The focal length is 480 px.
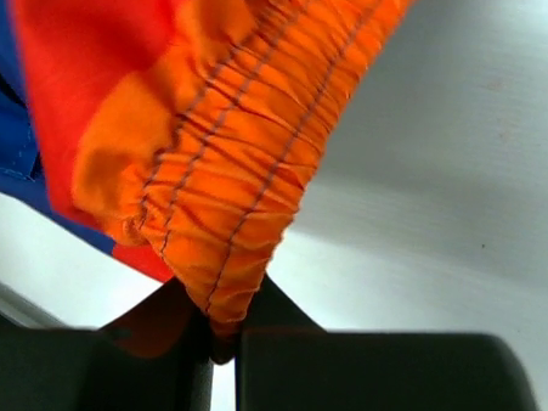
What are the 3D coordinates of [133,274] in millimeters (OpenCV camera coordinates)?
(-113, 55, 377)

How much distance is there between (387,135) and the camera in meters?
0.228

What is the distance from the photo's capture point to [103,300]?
0.417 m

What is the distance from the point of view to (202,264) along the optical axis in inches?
3.50

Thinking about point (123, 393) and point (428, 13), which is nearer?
point (123, 393)

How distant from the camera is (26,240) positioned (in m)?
0.450

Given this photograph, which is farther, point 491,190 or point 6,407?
point 491,190

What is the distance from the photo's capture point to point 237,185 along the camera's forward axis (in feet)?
0.293

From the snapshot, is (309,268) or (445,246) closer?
(445,246)

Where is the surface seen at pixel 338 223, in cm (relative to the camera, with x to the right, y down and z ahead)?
(3.5, 0.9, 26.1)

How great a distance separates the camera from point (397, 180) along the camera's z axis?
0.234 m

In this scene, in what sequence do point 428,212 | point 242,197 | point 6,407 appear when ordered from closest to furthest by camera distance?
point 6,407 < point 242,197 < point 428,212

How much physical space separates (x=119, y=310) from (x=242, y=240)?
0.355m

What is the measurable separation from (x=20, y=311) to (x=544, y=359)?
20.10 inches

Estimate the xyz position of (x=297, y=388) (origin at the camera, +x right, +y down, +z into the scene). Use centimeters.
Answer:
(0.1, 1.2, 3.2)

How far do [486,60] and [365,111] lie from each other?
0.057 m

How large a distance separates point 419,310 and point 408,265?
27 mm

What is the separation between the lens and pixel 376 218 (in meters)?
0.248

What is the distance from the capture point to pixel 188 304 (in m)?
0.091

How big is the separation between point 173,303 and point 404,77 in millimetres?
164

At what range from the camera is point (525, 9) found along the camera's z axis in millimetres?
181

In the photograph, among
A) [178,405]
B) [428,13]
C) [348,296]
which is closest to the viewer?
[178,405]

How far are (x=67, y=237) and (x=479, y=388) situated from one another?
0.424 m
